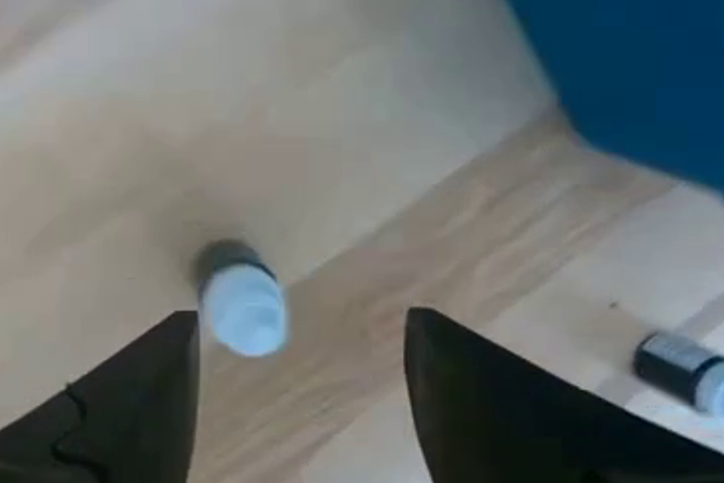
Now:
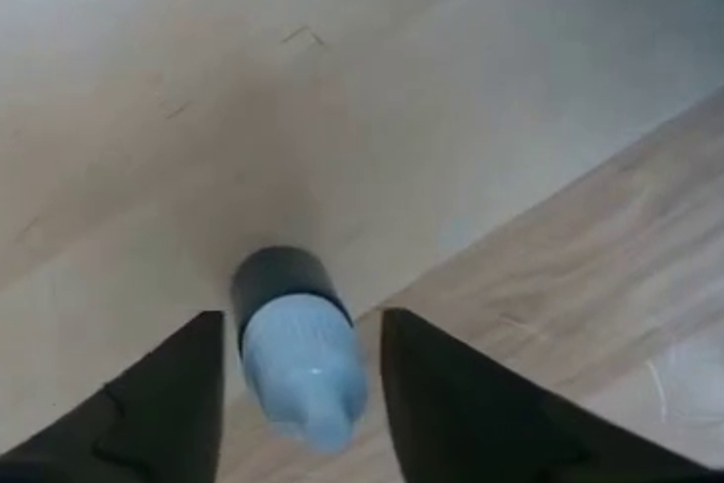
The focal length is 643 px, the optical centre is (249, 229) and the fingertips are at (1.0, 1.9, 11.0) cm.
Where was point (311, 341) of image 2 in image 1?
[249, 291]
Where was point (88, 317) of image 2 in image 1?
[85, 297]
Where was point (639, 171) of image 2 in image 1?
[472, 182]
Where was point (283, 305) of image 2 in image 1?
[233, 268]
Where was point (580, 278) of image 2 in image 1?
[438, 259]
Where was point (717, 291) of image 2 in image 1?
[533, 266]
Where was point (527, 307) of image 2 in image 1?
[404, 281]
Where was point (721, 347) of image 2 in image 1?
[540, 306]
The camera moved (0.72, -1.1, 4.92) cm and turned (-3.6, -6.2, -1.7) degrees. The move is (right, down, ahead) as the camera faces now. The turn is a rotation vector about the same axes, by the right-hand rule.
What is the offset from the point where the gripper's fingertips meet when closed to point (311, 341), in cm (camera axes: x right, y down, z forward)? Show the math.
Same point in image 1: (249, 291)
Lens distortion: small
With the camera's turn undone = (249, 291) rotated by (3.6, 6.2, 1.7) degrees = (317, 252)
Shift in y = 252 - 341 = -89 px
Pixels from centre = 252 - 229 = 23 px
Depth = (focal length * move down - pixels from centre * move ahead) / shift = (643 * (-1.1) - 23 * 4.92) / (-89) = (-707.3 - 113.16) / (-89) = -820.46 / (-89) = 9.2 cm
Right of the camera = (x - centre x) * depth / focal length = (311 - 249) * 9.2 / 643 = 0.9 cm
Down from the camera = (y - centre y) * depth / focal length = (341 - 229) * 9.2 / 643 = 1.6 cm
Offset = (right, down, depth) - fingertips = (0.9, 1.6, 9.2) - (1.0, 1.9, 11.0) = (-0.1, -0.3, -1.8) cm
Would the fingertips close on that exact spot? yes
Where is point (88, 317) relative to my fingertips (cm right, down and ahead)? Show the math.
Same point in image 1: (85, 297)
Lens distortion: small
With the camera's turn undone = (85, 297) rotated by (3.6, 6.2, 1.7) degrees = (157, 252)
Shift in x = 157 - 88 = 69 px
Pixels from centre = 157 - 249 = -92 px
Depth = (focal length * move right - pixels from centre * move ahead) / shift = (643 * 0.72 - (-92) * 4.92) / 69 = (462.96 - (-452.64)) / 69 = 915.6 / 69 = 13.3 cm
Right of the camera = (x - centre x) * depth / focal length = (88 - 249) * 13.3 / 643 = -3.3 cm
Down from the camera = (y - centre y) * depth / focal length = (317 - 229) * 13.3 / 643 = 1.8 cm
Offset = (right, down, depth) - fingertips = (-3.3, 1.8, 13.3) - (1.0, 1.9, 11.0) = (-4.3, -0.1, 2.3) cm
Would the fingertips close on that exact spot? no
